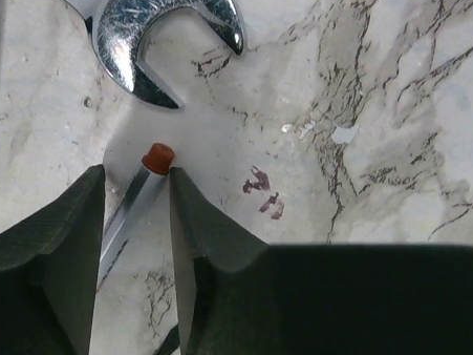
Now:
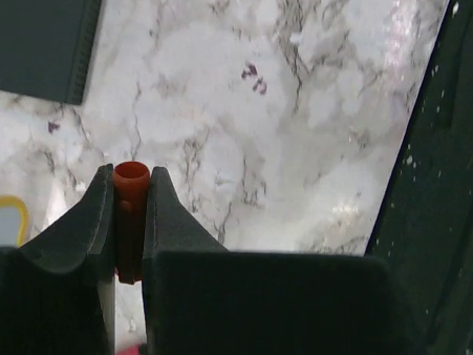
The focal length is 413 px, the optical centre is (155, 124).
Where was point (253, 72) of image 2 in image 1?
[262, 185]
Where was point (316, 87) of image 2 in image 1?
[365, 216]
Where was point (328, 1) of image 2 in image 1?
[412, 75]
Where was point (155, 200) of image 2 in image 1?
on the gripper
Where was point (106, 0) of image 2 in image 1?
[1, 33]
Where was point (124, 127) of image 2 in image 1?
hidden
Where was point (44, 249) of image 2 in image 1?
on the gripper
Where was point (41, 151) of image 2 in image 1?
out of view
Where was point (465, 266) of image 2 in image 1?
out of view
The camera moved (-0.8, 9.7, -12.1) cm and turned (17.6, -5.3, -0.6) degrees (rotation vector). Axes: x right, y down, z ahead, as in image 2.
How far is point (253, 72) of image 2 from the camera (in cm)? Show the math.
Match in image 1: (262, 185)
Lens distortion: small
With the camera's turn undone = (262, 185) rotated by (-17.6, 5.3, 0.6) degrees = (316, 331)
Parallax in y = 331 - 72 = 259 px
Pixels from centre = 331 - 124 = 207 px
Depth = (focal length * move down - pixels from centre * move ahead) / parallax = (413 * 9.7 - 207 * (-12.1)) / 259 = (4006.1 - (-2504.7)) / 259 = 6510.8 / 259 = 25.1 cm
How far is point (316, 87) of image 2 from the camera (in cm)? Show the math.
Match in image 1: (365, 216)
Lens distortion: small
With the camera's turn undone = (365, 216) rotated by (-17.6, 5.3, 0.6) degrees = (447, 378)
Parallax in y = 378 - 87 = 291 px
Pixels from centre = 378 - 124 = 254 px
Depth = (focal length * move down - pixels from centre * move ahead) / parallax = (413 * 9.7 - 254 * (-12.1)) / 291 = (4006.1 - (-3073.4)) / 291 = 7079.5 / 291 = 24.3 cm
